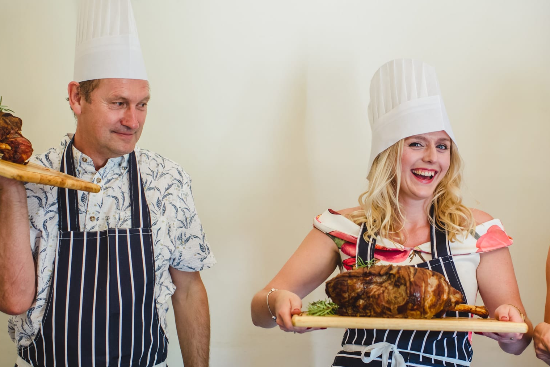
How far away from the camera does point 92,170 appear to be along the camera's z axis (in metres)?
2.24

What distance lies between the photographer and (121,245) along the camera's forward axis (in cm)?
217

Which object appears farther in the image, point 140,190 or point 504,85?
point 504,85

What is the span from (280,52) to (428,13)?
30.6 inches

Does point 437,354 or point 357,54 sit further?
point 357,54

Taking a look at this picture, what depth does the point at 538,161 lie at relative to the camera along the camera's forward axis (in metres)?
2.89

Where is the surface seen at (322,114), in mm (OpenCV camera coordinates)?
(246, -350, 3014)

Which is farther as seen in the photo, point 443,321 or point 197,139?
point 197,139

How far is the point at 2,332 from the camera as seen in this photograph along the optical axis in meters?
3.13

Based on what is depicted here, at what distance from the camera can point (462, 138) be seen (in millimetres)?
2934

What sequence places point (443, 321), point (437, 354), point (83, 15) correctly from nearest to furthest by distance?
point (443, 321)
point (437, 354)
point (83, 15)

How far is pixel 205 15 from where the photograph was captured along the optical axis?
10.1 ft

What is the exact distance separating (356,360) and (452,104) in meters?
1.48

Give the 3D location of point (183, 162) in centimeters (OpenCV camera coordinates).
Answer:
(-46, -11, 309)

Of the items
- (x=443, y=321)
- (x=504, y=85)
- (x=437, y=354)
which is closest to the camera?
(x=443, y=321)

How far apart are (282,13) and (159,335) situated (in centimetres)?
169

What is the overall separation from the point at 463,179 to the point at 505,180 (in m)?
0.44

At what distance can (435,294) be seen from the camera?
1832mm

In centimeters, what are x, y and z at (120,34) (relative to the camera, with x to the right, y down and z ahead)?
(-57, -55, 230)

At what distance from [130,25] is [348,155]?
1.21m

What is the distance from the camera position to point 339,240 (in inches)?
89.4

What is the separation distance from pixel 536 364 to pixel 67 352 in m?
2.21

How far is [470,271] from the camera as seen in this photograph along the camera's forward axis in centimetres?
211
